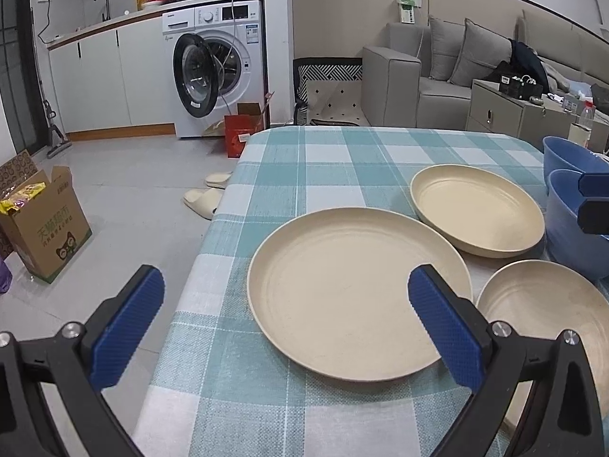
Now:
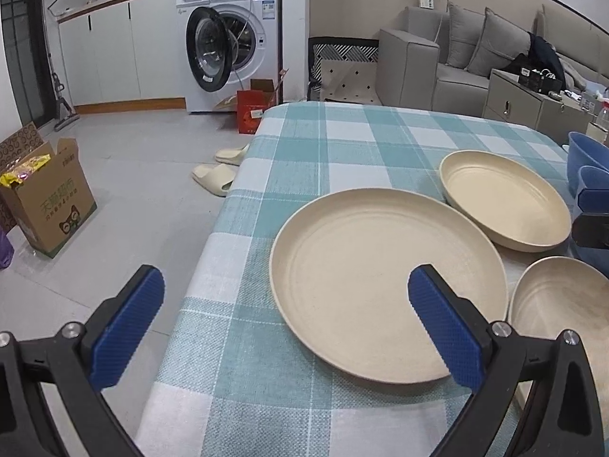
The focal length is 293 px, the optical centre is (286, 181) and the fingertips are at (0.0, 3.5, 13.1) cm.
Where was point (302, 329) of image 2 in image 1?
[277, 337]
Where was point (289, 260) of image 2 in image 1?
[265, 277]
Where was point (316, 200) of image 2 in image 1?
[291, 221]
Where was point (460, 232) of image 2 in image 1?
[428, 244]
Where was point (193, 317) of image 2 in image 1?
[182, 328]
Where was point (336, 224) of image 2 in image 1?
[310, 243]
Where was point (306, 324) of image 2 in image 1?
[281, 332]
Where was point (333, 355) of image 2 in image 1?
[306, 359]
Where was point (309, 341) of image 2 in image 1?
[284, 347]
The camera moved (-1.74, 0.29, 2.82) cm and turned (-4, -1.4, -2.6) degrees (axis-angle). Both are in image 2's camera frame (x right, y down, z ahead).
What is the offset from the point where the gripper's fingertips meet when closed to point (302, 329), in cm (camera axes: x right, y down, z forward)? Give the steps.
Same point in image 1: (277, 337)
Lens distortion: too large to triangulate
Depth by eye ≈ 17.8 cm
Right of the camera ≈ 1.1 cm
Down from the camera ≈ 9.9 cm
Offset = (right, down, depth) - fingertips = (1.1, 9.9, 17.8) - (0.0, 3.5, 13.1) = (1.1, 6.4, 4.7) cm
Would the fingertips close on that exact spot? no
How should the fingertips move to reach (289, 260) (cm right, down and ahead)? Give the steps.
Same point in image 1: (265, 277)
Lens distortion: small
Without the rotation = (265, 277) rotated by (4, 1.4, 2.6) degrees = (269, 254)
Disparity in x = 269 - 289 = -20 px
Pixels from centre = 269 - 286 = -17 px
Depth = (focal length · move right - pixels from centre · move ahead) / disparity = (293 · (-1.74) - (-17) · 2.82) / (-20) = (-509.82 - (-47.94)) / (-20) = -461.88 / (-20) = 23.1 cm
Right of the camera ≈ 0.2 cm
Down from the camera ≈ 6.4 cm
Offset = (right, down, depth) - fingertips = (0.2, 6.4, 23.1) - (0.0, 3.5, 13.1) = (0.2, 2.9, 10.0) cm
Would the fingertips close on that exact spot? no
